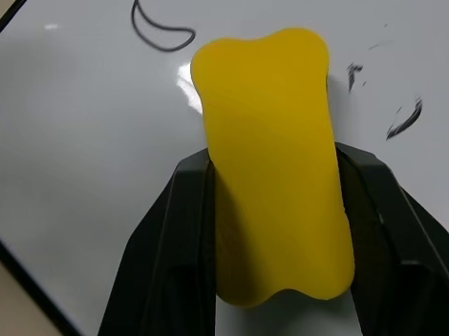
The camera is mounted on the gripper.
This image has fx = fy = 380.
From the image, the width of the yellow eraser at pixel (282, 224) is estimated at 2.8 cm.
